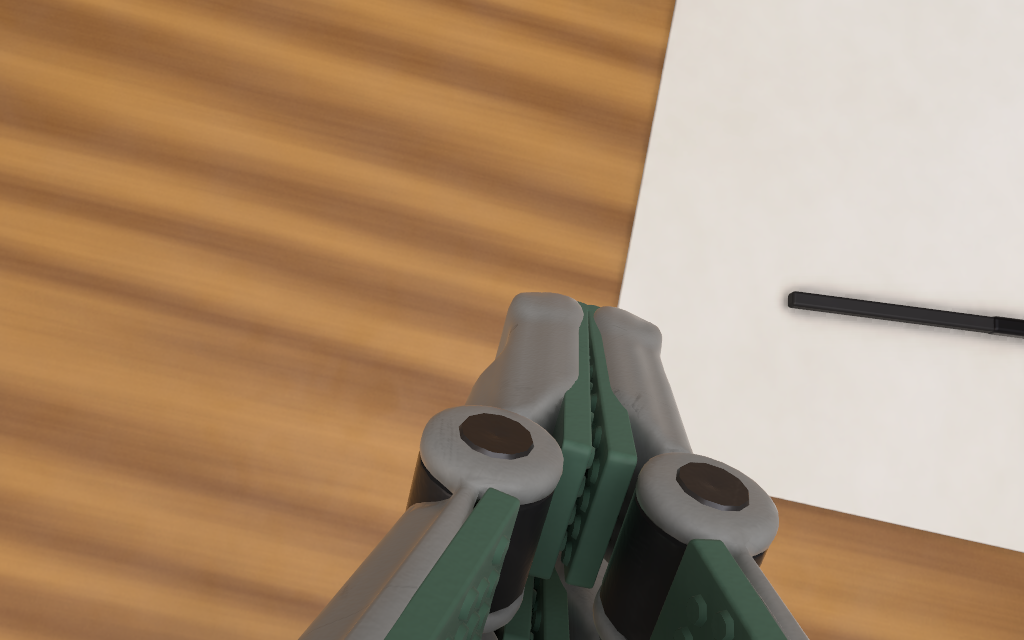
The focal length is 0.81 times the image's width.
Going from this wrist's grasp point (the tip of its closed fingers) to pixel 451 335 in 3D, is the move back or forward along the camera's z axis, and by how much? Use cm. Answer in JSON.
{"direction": "forward", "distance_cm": 33.8}

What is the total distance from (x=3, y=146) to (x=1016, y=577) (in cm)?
62.0

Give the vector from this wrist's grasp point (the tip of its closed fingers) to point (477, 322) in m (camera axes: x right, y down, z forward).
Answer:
(-0.025, -0.024, 0.341)

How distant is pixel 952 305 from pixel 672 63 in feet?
0.732

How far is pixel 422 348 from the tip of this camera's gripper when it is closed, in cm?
34.0

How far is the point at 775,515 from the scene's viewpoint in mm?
92

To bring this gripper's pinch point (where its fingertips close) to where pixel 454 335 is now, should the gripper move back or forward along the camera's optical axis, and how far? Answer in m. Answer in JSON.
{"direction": "forward", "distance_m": 0.338}

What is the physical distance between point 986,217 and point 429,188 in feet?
1.121

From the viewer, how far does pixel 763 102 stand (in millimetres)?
517

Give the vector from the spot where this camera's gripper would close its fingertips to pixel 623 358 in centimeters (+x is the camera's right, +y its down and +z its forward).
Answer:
(1.0, -2.0, -1.4)

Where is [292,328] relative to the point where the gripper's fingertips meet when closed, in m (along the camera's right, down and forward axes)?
(-0.127, -0.021, 0.330)

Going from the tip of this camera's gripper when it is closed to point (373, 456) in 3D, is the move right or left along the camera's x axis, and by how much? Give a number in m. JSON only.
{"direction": "left", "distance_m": 0.081}

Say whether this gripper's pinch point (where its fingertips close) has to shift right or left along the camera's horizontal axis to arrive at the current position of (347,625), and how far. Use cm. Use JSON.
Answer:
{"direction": "left", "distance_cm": 1.9}

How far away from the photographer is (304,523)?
1.457 feet

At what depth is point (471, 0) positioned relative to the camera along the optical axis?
20.20 inches

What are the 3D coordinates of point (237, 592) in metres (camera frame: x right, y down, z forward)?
(-0.142, 0.141, 0.434)

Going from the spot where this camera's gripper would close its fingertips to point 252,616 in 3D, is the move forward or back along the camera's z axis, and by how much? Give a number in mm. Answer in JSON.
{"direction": "forward", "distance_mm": 299}

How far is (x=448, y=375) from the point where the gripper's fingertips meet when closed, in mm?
336

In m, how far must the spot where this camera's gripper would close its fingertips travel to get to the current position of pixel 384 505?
0.334

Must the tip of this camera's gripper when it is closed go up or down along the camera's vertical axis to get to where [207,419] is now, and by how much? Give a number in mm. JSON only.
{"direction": "down", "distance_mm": 28}
